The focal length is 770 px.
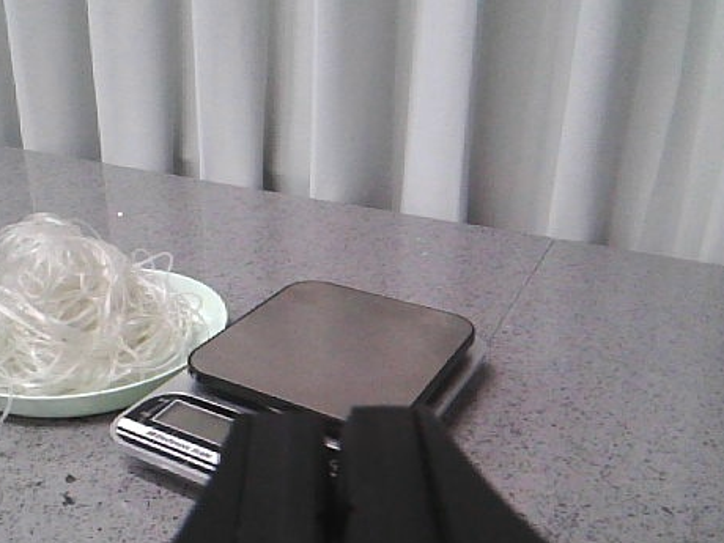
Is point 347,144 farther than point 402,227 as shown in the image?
Yes

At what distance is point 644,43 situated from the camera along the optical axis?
694mm

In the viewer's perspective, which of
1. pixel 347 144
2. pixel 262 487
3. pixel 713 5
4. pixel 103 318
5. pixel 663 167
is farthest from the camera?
pixel 347 144

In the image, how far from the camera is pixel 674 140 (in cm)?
71.7

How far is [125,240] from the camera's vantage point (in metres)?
0.704

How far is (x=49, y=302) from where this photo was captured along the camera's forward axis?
0.456 m

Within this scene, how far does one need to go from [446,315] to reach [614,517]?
160 millimetres

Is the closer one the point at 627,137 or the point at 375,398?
the point at 375,398

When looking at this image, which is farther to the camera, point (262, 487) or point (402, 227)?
point (402, 227)

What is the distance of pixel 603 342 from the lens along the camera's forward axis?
56.5cm

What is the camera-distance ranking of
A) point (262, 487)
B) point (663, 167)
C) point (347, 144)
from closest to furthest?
point (262, 487), point (663, 167), point (347, 144)

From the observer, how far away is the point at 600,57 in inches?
27.33

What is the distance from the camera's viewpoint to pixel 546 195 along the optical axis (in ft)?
2.535

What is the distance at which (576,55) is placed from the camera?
69.9 centimetres

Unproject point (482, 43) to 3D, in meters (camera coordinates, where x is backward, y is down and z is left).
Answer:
(-0.739, -0.216, -0.113)

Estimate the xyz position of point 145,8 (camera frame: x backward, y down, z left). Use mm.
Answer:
(-869, -300, 247)

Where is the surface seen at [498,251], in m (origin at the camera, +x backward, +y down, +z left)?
(-0.718, -0.019, -0.124)

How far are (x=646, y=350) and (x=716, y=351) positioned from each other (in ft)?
0.159

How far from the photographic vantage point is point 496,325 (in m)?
0.583

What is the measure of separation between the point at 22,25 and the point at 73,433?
2.251ft

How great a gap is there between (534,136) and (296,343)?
405mm

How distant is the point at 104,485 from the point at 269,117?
22.14 inches

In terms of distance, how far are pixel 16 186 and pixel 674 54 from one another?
670mm
